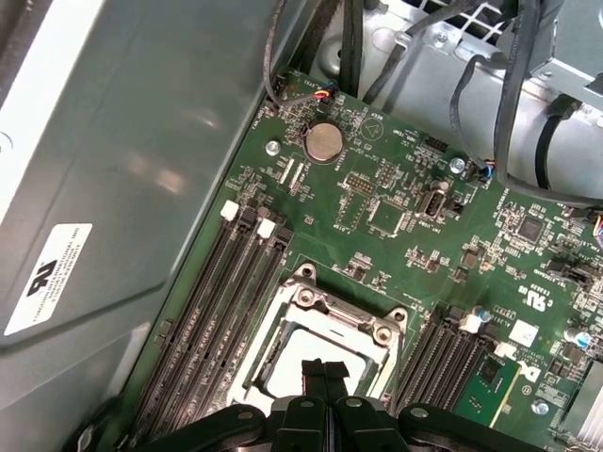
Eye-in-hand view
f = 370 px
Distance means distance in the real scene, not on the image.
Between point (382, 399) and point (550, 191), the distance is 14 cm.
From the camera's viewpoint, the closer of point (143, 429) and point (495, 435) is point (495, 435).
The real-world distance between point (187, 398) and point (495, 435) is approximately 16 cm.
The photo places point (529, 66) at a depth of 13 cm.
The range from the camera to point (550, 191) is 20 cm.
Measured point to point, point (529, 66) and point (343, 155) are 9 cm apart.
The photo places point (382, 399) at a depth of 20 cm.
